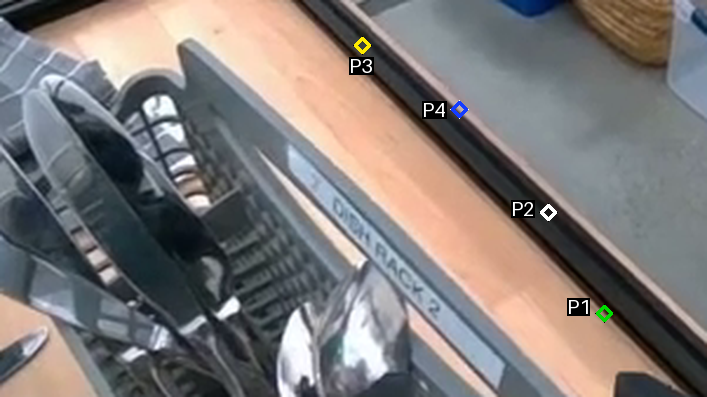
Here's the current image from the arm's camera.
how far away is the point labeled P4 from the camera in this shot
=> It's 53.4 cm away.
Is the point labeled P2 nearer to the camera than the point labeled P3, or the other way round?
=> Looks like the point labeled P2.
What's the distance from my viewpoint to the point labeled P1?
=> I'd say 42.7 cm.
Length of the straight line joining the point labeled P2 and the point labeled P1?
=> My estimate is 7.7 cm.
